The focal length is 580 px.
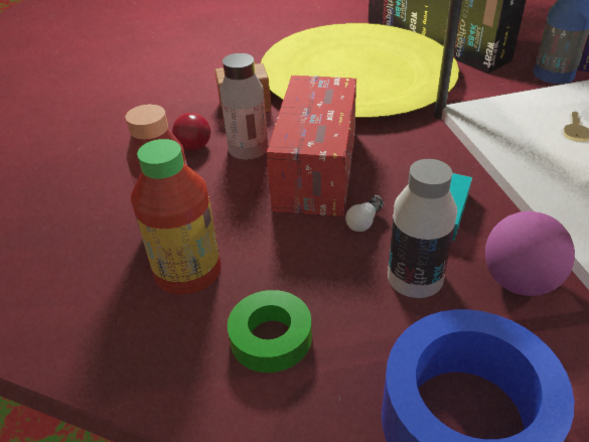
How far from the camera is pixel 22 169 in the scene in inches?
24.09

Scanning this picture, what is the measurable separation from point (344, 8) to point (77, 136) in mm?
470

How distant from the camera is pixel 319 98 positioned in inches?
22.25

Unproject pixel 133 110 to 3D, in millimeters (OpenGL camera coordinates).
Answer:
(-126, 87, -460)

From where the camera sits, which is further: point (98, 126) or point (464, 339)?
point (98, 126)

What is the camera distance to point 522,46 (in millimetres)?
785

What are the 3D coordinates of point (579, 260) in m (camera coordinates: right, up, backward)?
(0.236, -0.032, -0.464)

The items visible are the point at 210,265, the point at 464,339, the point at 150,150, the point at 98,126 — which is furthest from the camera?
the point at 98,126

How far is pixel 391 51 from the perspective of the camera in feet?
2.543

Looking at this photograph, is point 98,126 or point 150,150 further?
point 98,126

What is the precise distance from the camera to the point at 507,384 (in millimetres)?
386

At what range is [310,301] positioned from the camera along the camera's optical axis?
46.2cm

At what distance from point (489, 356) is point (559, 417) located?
66 millimetres

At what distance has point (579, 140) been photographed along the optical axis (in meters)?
0.589

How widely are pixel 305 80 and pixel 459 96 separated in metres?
0.214

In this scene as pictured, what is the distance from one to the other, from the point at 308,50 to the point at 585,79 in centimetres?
35.9

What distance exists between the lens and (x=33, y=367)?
428 mm
